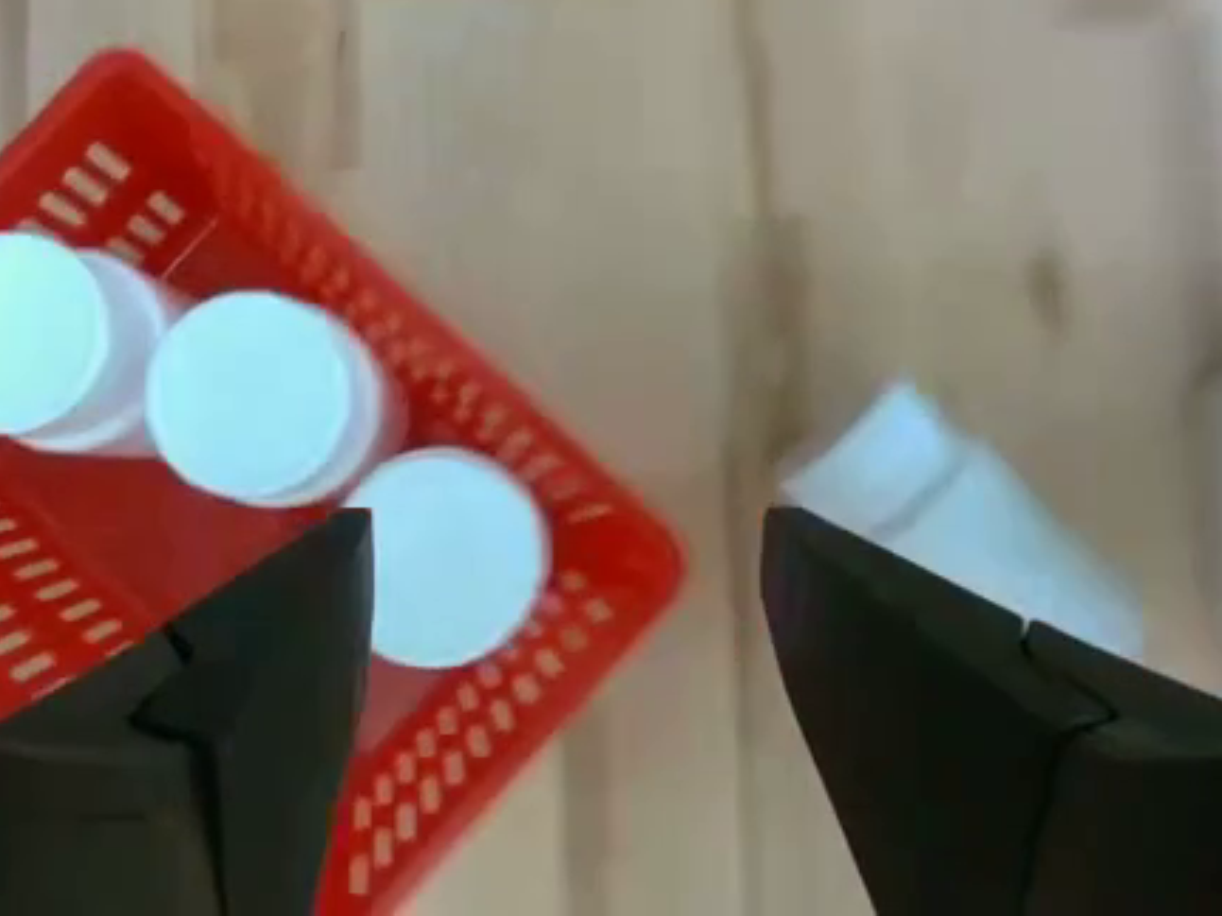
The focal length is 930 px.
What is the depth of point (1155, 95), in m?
0.234
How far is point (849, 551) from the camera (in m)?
0.091
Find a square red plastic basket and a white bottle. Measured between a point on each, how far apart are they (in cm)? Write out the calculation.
Square red plastic basket: at (12, 557), depth ≈ 20.9 cm
White bottle: at (38, 316), depth ≈ 15.9 cm
Gap across the image ≈ 5.9 cm
Depth gap = 20.9 - 15.9 = 5.0 cm
Straight-line distance = √(gap across the image² + depth gap²) = √(5.9² + 5.0²) = 7.7 cm
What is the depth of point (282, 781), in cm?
7.4
